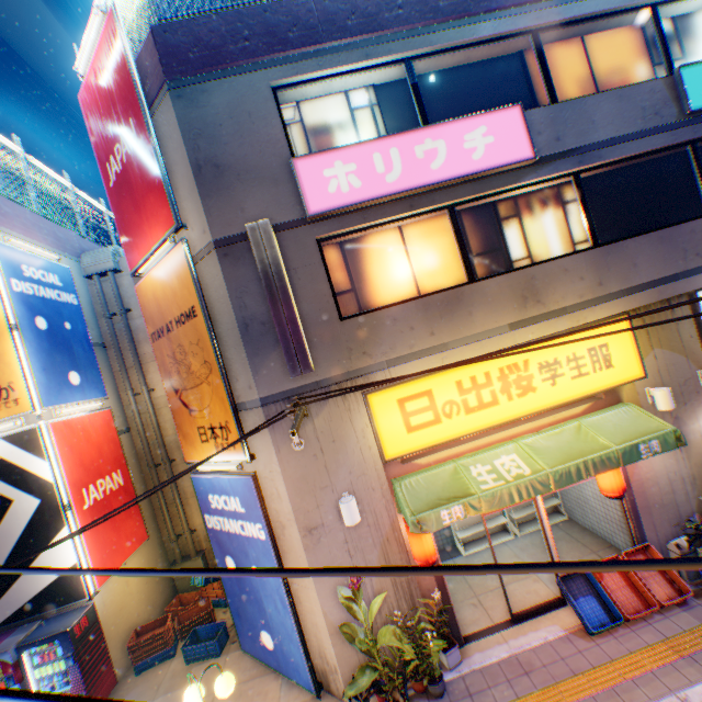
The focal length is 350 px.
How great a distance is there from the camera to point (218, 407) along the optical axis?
6934mm

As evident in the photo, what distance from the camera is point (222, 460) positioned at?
7246mm

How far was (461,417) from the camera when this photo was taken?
22.4ft

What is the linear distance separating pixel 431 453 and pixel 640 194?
742 centimetres

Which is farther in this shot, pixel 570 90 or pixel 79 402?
pixel 79 402

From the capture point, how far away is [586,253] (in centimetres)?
700

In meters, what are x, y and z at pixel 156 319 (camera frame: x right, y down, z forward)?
(-4.41, -0.71, 7.95)

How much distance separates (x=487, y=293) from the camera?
22.4 feet

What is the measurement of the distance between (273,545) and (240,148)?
745 centimetres

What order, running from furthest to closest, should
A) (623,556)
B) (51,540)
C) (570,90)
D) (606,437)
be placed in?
1. (51,540)
2. (570,90)
3. (623,556)
4. (606,437)

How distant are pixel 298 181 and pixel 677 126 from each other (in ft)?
25.9

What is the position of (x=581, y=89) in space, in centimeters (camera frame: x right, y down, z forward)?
(510, -578, 775)

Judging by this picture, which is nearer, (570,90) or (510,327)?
(510,327)

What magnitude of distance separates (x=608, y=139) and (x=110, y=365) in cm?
1502

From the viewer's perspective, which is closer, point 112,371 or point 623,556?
point 623,556

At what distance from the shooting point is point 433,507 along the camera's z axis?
6.07 m

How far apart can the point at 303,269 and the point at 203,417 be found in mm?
3776

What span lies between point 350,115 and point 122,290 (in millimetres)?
9707

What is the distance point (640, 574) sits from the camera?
22.6 feet

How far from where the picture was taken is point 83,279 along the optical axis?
39.0 feet

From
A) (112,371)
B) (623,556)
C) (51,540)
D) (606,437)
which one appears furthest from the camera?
(112,371)

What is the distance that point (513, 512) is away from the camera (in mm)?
9891

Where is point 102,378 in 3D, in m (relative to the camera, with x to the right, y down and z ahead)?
(-7.94, 0.89, 11.21)
